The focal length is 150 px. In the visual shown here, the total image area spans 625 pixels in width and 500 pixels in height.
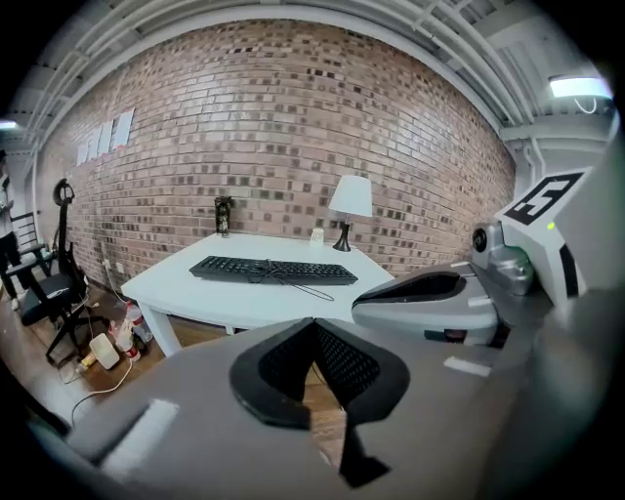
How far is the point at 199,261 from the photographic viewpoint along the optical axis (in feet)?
1.33

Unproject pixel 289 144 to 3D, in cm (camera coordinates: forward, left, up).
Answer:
(68.1, 11.7, 54.8)

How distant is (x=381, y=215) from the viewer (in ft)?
2.83

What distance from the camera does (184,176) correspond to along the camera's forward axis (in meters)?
0.64

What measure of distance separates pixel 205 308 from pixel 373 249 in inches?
36.44

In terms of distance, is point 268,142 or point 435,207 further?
point 435,207

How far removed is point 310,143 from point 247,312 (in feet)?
2.69

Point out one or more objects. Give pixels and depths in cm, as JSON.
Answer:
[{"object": "keyboard", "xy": [271, 270], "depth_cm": 39.2}]

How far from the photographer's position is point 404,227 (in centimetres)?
90.9

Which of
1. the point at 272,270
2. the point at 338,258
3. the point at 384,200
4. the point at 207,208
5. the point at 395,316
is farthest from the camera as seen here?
the point at 384,200

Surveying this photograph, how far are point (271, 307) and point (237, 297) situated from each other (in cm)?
8.1

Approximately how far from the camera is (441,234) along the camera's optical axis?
981 mm

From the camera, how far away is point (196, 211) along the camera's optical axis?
713mm

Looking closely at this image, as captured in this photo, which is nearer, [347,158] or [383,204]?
[347,158]

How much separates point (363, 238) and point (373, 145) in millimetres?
569

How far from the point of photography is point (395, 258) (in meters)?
0.97

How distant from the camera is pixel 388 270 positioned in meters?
0.99

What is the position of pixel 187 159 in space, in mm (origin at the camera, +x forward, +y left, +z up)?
(616, 705, 501)
